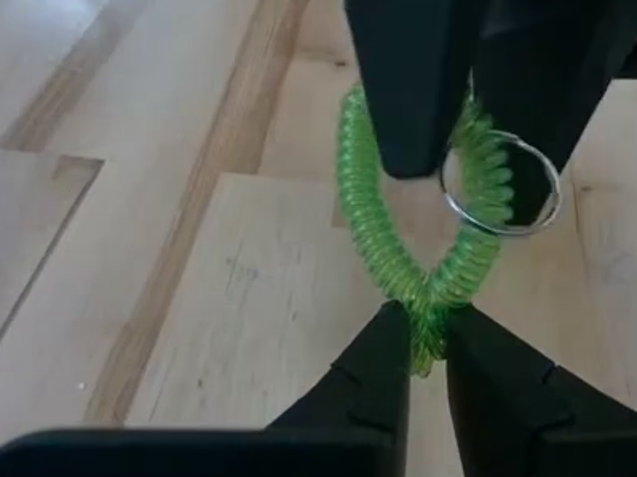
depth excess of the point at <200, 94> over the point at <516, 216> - 4.9 inches
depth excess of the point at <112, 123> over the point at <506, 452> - 5.8 inches
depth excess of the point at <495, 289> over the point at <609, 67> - 2.3 inches
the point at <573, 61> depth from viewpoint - 4.0 inches
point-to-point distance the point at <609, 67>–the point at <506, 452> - 3.3 inches
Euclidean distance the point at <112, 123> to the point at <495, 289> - 6.3 inches
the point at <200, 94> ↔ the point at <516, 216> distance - 6.4 inches
